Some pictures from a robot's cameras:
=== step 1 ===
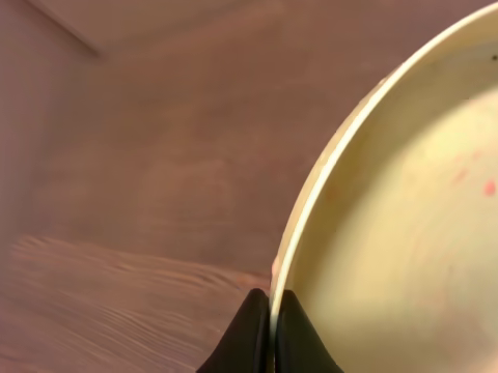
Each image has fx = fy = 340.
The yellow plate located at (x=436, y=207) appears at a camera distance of 12cm.
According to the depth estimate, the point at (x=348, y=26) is 37cm from the camera.
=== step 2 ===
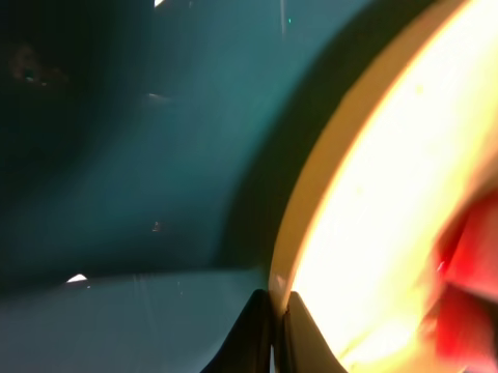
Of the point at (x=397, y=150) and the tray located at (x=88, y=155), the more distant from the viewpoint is the point at (x=397, y=150).
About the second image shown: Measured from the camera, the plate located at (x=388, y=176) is 11cm away.
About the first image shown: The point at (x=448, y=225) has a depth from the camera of 12cm.
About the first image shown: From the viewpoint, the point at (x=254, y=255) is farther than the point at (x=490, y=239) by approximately 21cm.
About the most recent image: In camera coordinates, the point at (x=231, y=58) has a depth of 8cm.
